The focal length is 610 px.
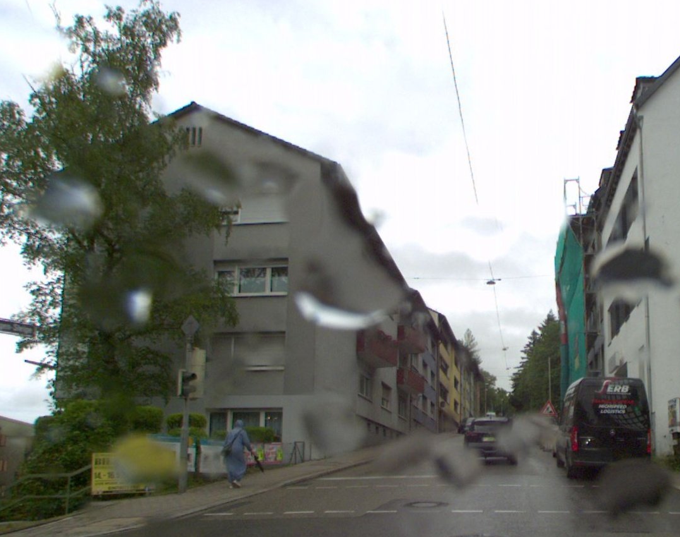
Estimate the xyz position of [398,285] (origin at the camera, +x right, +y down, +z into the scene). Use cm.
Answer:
(373, 103, 3865)

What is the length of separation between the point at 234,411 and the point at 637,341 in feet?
49.6

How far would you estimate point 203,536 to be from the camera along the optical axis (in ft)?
26.9

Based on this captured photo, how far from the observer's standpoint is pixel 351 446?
86.9 feet

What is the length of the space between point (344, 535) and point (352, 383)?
20.1 metres

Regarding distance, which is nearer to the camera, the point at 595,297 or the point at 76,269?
the point at 76,269

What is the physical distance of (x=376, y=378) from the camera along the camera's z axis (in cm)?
3236

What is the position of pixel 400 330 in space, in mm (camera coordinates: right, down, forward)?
(3829, 3748, 38711)

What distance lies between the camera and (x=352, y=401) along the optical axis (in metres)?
27.3

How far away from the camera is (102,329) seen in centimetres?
2214

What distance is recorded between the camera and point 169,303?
20968 mm

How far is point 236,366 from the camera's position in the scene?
78.5ft

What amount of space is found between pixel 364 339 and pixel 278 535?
21.0 metres

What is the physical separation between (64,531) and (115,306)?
37.5 feet

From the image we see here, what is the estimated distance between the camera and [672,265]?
19146 millimetres

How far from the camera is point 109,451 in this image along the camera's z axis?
13841mm

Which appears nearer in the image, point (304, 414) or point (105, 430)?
point (105, 430)

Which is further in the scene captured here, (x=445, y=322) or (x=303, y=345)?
(x=445, y=322)

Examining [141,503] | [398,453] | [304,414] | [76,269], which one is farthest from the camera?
[398,453]

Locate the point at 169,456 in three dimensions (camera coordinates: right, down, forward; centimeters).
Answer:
(-393, 435, 1483)

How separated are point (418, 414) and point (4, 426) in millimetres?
58939

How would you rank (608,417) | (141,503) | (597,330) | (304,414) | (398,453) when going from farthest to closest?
(597,330)
(398,453)
(304,414)
(608,417)
(141,503)

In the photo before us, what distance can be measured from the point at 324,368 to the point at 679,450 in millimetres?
13352
